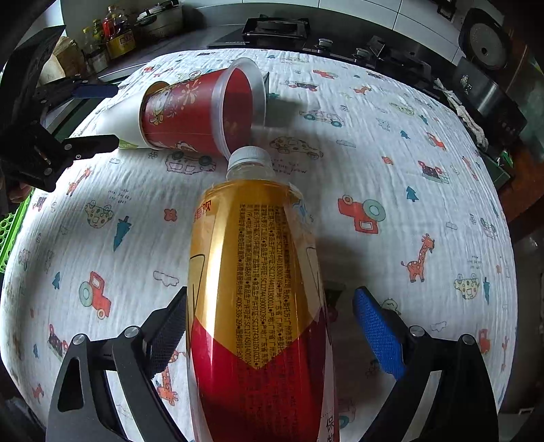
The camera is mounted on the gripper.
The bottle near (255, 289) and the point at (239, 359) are 2.7 centimetres apart.
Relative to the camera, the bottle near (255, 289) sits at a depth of 7.3 centimetres.
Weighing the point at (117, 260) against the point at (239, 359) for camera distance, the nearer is the point at (239, 359).
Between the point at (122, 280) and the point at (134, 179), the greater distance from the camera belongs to the point at (134, 179).
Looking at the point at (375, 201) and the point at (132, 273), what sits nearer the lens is the point at (132, 273).
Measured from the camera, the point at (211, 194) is 9.9 centimetres away.
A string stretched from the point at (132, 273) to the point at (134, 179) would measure 9.6 centimetres.
